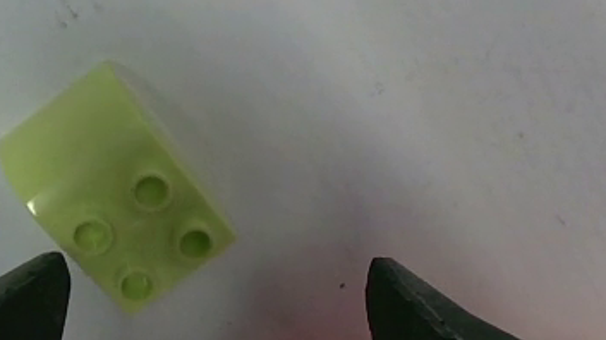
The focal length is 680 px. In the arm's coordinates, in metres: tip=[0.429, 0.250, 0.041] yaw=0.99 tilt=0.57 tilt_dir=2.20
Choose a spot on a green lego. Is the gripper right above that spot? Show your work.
Green lego: pixel (90, 163)
Where the gripper would land: (214, 269)
Offset right in the image ≈ -0.025 m
Offset up in the image ≈ 0.024 m
Image right, in the arm's axes = (cos(yaw), sin(yaw)) = (cos(0.99), sin(0.99)) = (0.549, 0.836)
Image up, in the arm's axes = (-sin(yaw), cos(yaw)) = (-0.836, 0.549)
Move = offset right · image right + offset up · image up = -0.025 · (0.549, 0.836) + 0.024 · (-0.836, 0.549) = (-0.034, -0.008) m
New position = tip + move = (0.429, 0.250) + (-0.034, -0.008) = (0.395, 0.242) m
Distance to move = √((-0.034)² + (-0.008)²) = 0.035 m
Lined up (within 0.02 m)? 0.035 ≥ 0.02, so no
